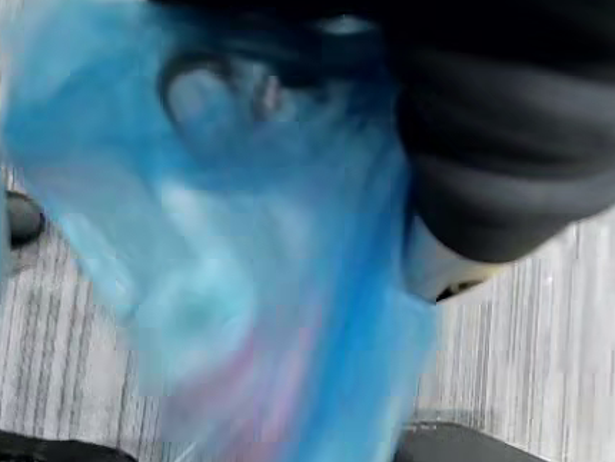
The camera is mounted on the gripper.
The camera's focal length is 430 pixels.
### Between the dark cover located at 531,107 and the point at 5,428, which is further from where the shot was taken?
The point at 5,428 is deeper.

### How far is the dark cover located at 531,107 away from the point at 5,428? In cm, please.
About 68.0 cm, straight-line.

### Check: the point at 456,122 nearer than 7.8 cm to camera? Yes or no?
Yes

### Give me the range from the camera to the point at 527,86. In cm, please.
The point at 527,86 sits about 4.6 cm away.

